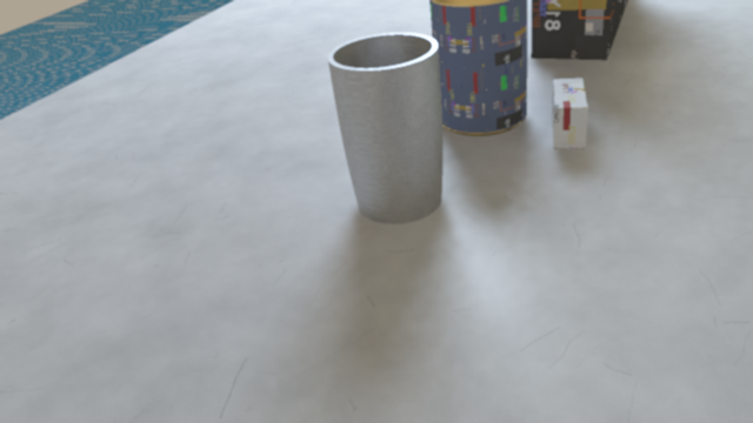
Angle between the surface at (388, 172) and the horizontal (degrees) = 87
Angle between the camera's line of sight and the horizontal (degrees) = 32
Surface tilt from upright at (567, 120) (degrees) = 0
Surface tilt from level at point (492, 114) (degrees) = 90
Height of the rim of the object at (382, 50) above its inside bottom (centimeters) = 10.1
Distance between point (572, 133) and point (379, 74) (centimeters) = 18.2
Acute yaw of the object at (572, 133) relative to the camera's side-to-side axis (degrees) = 79
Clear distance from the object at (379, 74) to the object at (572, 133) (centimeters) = 9.7
